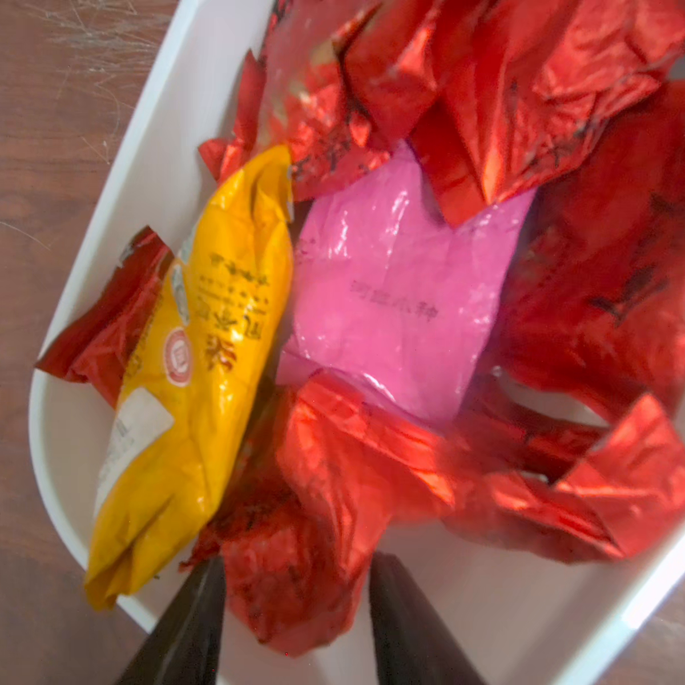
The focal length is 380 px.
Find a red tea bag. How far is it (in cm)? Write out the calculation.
Location: (89, 353)
Endpoints: (76, 382), (153, 231)
Size in the image = sqrt((153 - 76)**2 + (382 - 231)**2) = 169 px
Actual size ~ 5.2 cm
Depth = focal length * actual size / size in the image = 380 * 5.2 / 169 = 11.7 cm
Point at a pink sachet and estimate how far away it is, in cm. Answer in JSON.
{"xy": [397, 279], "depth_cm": 11.2}
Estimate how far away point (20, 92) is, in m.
0.21
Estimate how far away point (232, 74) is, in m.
0.12
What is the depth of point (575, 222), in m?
0.11
